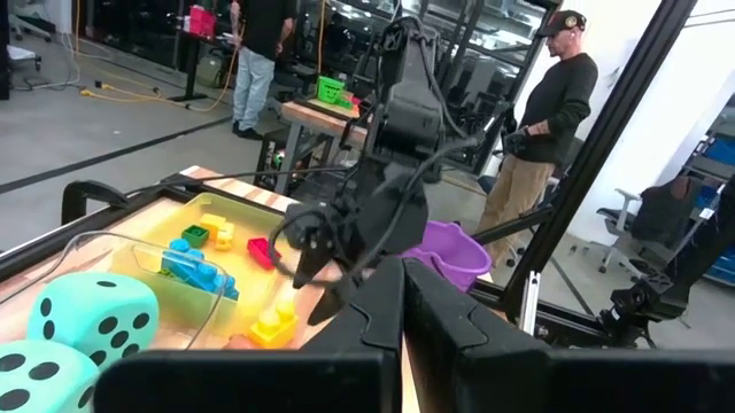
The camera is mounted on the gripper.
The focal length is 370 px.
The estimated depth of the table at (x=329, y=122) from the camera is 75 inches.
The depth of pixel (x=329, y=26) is 166 inches.
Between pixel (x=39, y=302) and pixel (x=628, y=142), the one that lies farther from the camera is pixel (x=628, y=142).
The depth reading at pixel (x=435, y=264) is 22 inches.
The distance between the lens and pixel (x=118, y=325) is 14 inches.
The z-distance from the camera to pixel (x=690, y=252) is 26 inches.
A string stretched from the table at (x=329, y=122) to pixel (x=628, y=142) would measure 125 inches.
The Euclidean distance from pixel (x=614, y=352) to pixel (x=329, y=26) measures 185 inches.
